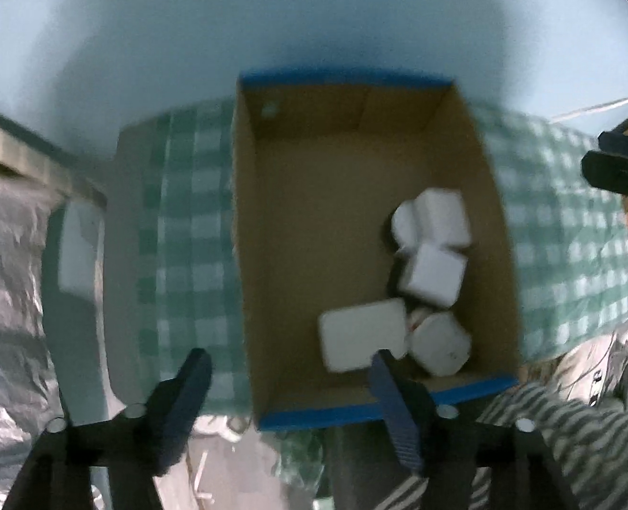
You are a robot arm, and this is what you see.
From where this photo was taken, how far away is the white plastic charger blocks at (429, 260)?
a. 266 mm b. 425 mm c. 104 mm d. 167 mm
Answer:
a
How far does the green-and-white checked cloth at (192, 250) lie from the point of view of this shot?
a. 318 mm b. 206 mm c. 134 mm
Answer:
a
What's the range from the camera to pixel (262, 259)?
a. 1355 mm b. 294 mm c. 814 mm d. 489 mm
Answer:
b
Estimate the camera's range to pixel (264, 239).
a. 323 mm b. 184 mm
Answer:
a
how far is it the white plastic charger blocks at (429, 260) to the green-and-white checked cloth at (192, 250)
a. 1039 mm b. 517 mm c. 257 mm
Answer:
c
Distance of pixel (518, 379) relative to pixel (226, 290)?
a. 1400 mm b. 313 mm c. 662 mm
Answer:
b
